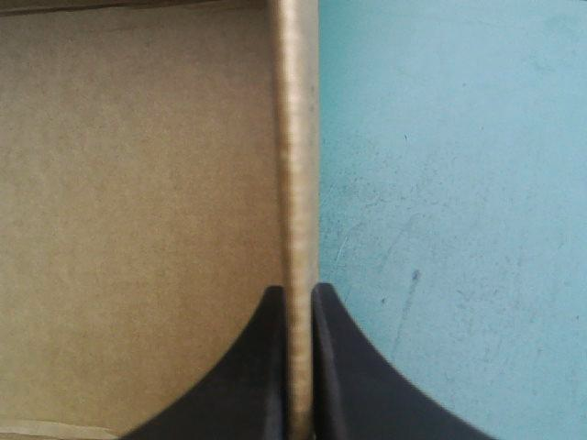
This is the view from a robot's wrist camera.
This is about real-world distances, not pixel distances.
What distance separates the spot at pixel column 318, row 293 from the spot at pixel column 491, row 71? Use a full sentence.
Taking depth into account, the spot at pixel column 318, row 293 and the spot at pixel column 491, row 71 are 463 mm apart.
what depth is the spot at pixel column 470, row 261 at
Use a full sentence.
The spot at pixel column 470, row 261 appears at a camera distance of 412 mm.
What is the distance between the camera and the spot at pixel column 479, row 115? Use a full sentence.
From the viewpoint of this photo, the spot at pixel column 479, row 115 is 473 mm away.
what depth is the spot at pixel column 352, row 212 at
Use a full sentence.
The distance between the lens and the spot at pixel column 352, row 212 is 448 mm.
From the camera, how far is the spot at pixel column 491, row 71? Use a full sentence.
The distance from the camera to the spot at pixel column 491, row 71 is 492 mm.
Estimate the camera's range to the spot at pixel column 330, row 307. Use a full sentence.
The spot at pixel column 330, row 307 appears at a camera distance of 104 mm.
